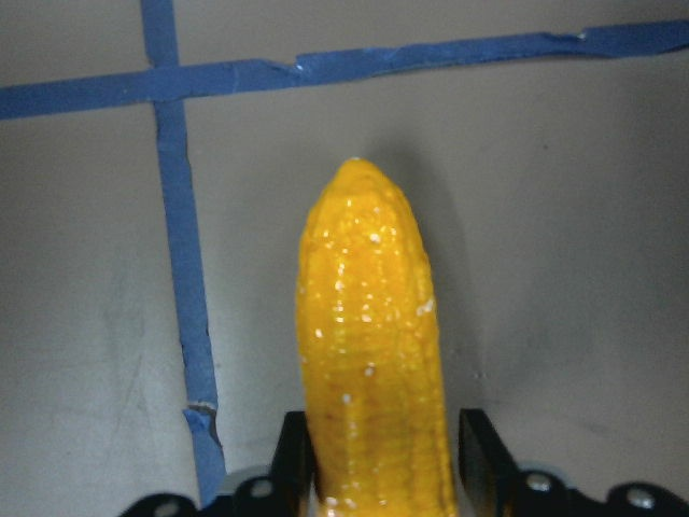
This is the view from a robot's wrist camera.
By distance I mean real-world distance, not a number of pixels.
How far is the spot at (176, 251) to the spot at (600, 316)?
about 13.9 centimeters
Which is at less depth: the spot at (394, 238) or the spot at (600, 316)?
the spot at (394, 238)
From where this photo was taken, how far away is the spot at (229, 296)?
about 16.2 centimeters
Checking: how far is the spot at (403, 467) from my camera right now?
about 13.2 centimeters
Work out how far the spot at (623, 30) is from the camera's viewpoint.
about 15.3 centimeters
